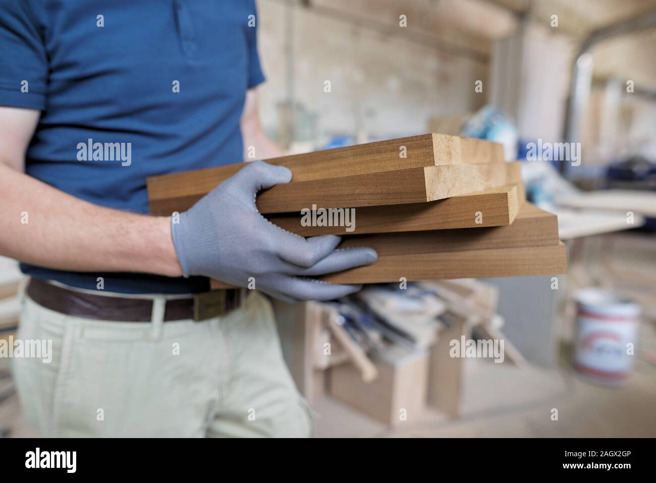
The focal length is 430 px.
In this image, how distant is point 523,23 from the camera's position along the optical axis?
5.20m

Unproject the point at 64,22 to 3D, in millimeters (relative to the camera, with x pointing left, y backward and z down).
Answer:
(394, -648, -328)

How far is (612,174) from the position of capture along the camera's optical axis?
6.30m

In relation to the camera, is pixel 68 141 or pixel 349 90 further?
pixel 349 90

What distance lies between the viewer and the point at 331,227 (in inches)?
25.5

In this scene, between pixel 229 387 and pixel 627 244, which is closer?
pixel 229 387

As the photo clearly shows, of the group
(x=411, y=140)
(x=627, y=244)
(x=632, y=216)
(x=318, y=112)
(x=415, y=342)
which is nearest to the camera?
(x=411, y=140)

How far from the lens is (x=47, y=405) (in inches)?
28.9

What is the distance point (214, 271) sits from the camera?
654 millimetres

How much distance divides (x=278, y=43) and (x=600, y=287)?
10.1 ft

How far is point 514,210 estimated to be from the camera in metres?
0.58

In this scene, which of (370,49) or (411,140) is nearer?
(411,140)

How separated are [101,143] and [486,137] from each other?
1.65 m

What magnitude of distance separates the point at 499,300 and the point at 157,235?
214cm

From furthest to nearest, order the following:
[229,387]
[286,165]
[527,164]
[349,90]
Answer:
[349,90] > [527,164] > [229,387] > [286,165]

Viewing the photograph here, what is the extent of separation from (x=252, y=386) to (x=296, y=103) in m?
2.81

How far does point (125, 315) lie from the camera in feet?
2.40

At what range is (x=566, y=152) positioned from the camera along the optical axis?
452 centimetres

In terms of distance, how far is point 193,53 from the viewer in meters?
0.76

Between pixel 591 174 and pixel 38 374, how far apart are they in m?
6.93

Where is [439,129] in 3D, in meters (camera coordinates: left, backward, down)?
(-0.47, -1.85, -0.48)

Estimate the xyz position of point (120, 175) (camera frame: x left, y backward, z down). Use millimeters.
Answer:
(348, -728, -110)

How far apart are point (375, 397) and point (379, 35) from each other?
3.35m
